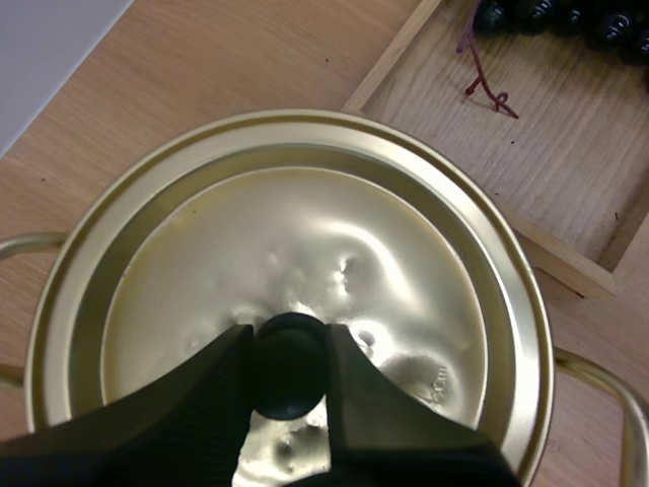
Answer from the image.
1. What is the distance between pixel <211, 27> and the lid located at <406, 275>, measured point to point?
19.1 centimetres.
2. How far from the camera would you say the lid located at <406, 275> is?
14.0 centimetres.
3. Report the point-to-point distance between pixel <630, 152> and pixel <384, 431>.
22.8 centimetres.
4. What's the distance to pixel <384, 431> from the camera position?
6.1 centimetres.
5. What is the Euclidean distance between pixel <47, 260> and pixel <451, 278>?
20.6 centimetres.
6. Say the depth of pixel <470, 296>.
13.9 centimetres.
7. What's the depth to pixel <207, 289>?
14.0 centimetres.
